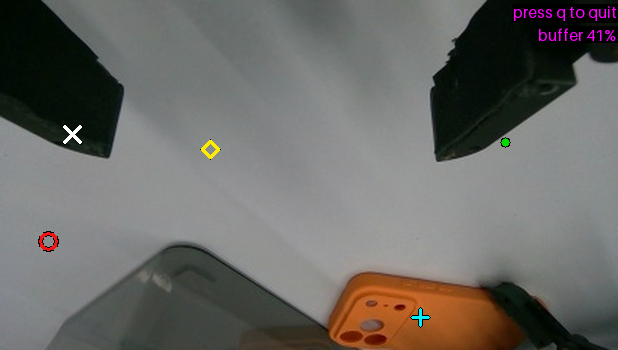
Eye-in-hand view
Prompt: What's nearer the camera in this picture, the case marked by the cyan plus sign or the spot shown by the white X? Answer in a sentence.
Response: Of the two, the case marked by the cyan plus sign and the spot shown by the white X, the one nearest the camera is the spot shown by the white X.

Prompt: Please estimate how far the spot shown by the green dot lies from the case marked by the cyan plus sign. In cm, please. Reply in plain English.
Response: Straight-line distance, the spot shown by the green dot to the case marked by the cyan plus sign: 13.4 cm.

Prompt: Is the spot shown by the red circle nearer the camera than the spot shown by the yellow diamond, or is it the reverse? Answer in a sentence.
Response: Between the spot shown by the yellow diamond and the spot shown by the red circle, the nearer to the camera turns out to be the spot shown by the yellow diamond.

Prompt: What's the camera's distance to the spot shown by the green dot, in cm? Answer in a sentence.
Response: In this image, the depth of the spot shown by the green dot is roughly 15.7 cm.

